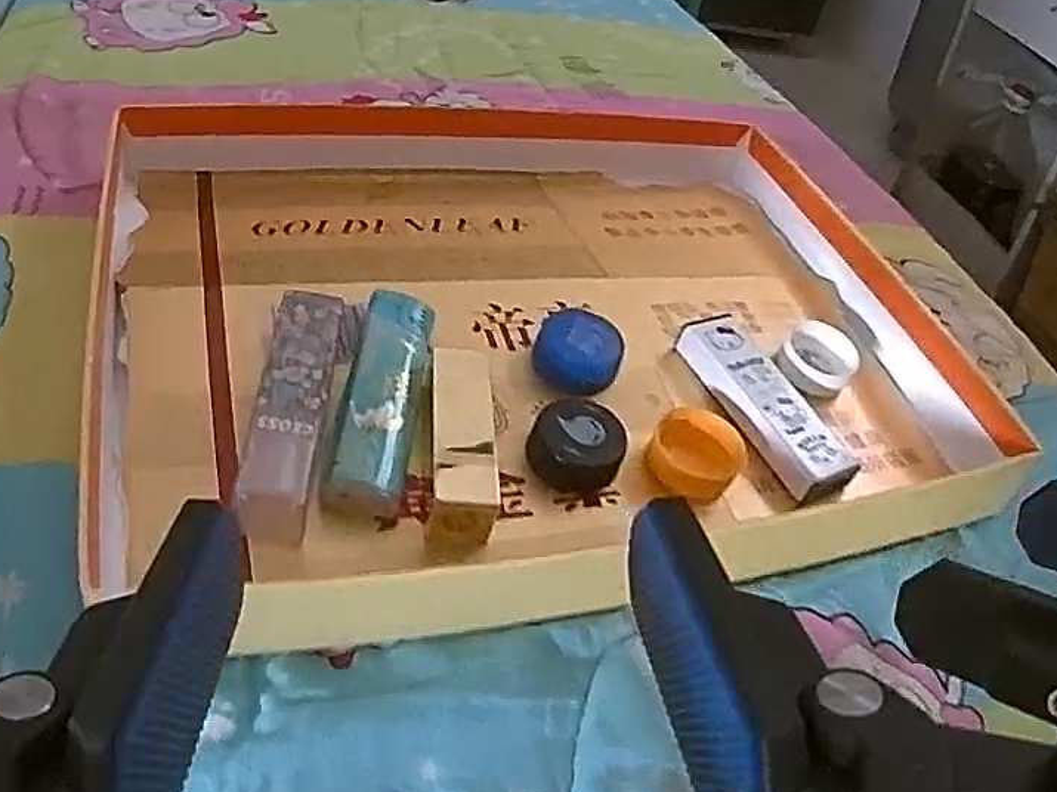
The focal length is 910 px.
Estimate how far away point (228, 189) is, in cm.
36.4
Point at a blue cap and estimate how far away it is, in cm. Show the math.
Location: (580, 349)
Edge pixels: (534, 339), (620, 367)
Size in the image = √((620 - 534)² + (367 - 339)²) = 90 px
Actual size ≈ 3.0 cm
Distance = focal length × actual size / size in the image = 910 × 3.0 / 90 = 30.3 cm
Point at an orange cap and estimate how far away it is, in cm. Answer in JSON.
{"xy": [695, 449], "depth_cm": 27.9}
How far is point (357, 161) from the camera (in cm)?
38.5
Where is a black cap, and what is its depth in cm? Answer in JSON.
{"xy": [575, 442], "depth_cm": 26.3}
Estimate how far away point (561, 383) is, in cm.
29.4
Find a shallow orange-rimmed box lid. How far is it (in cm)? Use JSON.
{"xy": [425, 124], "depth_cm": 38.5}
